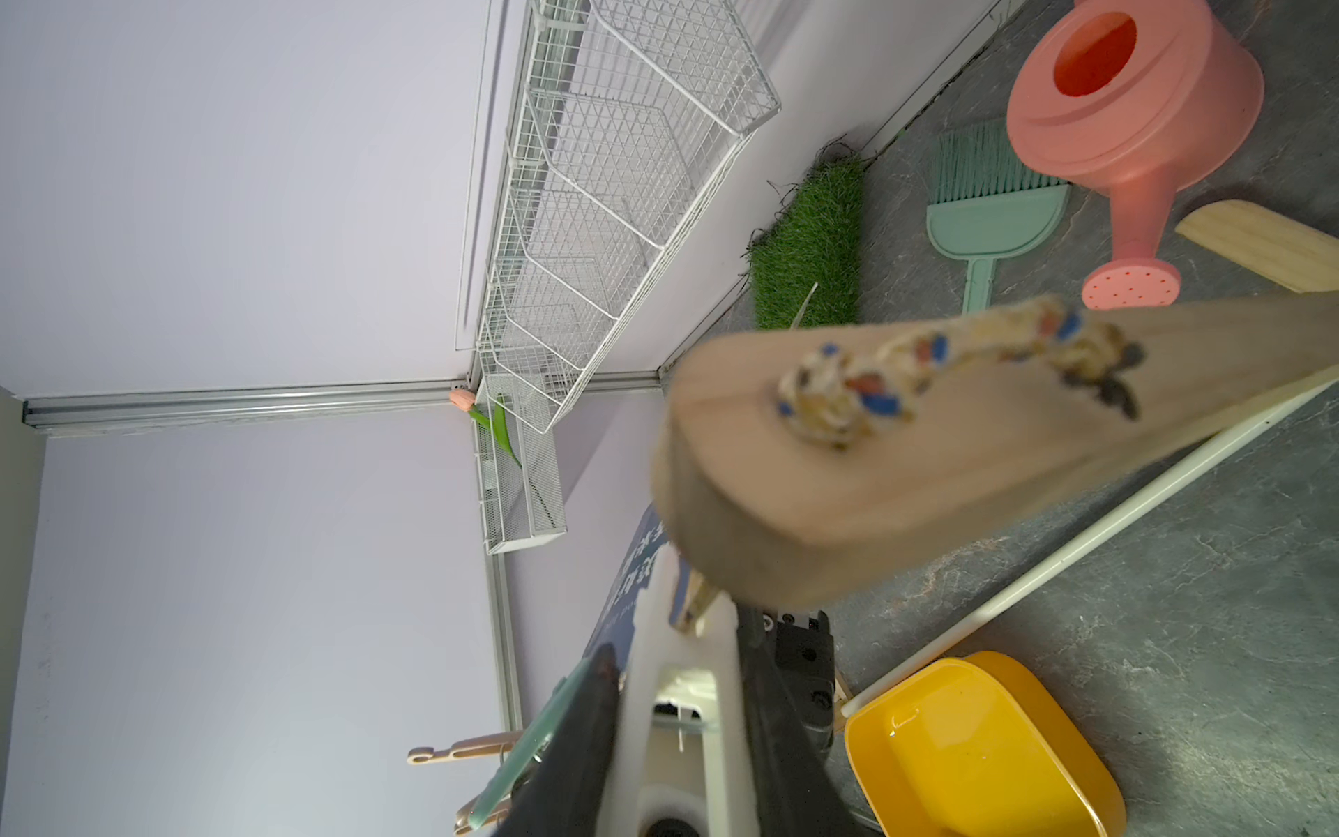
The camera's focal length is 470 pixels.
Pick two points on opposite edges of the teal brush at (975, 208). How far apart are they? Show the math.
Physical size ≈ 12.4 cm
Edges: (932, 165), (1020, 253)
Size in the image = sqrt((1020 - 932)^2 + (253 - 165)^2) = 124 px
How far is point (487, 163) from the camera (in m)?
0.433
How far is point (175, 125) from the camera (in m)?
0.345
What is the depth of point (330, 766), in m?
0.670
